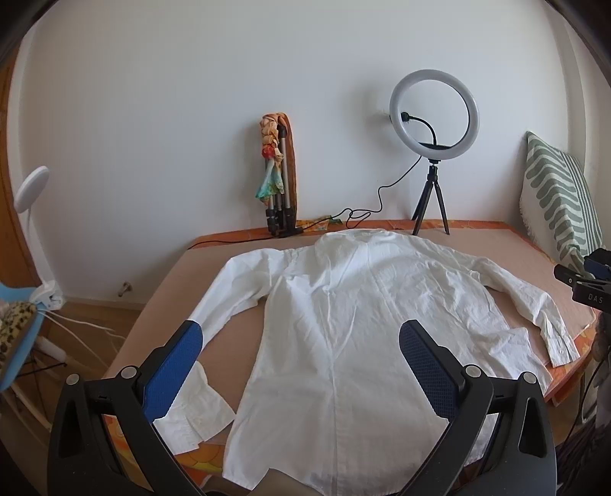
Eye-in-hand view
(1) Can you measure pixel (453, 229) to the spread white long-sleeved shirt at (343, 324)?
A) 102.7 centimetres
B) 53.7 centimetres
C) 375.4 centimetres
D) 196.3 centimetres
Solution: B
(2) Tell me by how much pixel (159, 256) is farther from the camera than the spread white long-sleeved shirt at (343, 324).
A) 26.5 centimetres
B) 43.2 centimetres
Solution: B
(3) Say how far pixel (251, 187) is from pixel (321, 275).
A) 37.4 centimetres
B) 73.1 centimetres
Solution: A
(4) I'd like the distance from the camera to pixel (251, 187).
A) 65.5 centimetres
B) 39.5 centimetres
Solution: A
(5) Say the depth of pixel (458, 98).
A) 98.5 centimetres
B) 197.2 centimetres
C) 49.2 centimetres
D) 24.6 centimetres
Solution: C
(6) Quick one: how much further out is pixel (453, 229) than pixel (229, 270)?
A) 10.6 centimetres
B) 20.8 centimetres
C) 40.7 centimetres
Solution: B
